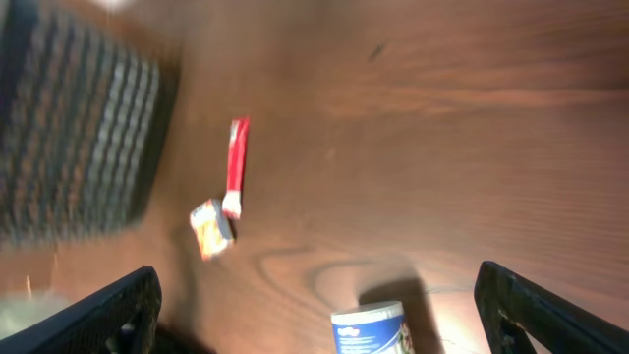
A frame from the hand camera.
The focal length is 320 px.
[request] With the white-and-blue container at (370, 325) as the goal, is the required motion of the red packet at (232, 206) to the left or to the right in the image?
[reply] right
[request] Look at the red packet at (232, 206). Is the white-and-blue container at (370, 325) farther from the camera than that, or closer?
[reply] closer
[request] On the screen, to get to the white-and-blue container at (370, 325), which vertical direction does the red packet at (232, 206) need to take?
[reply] down
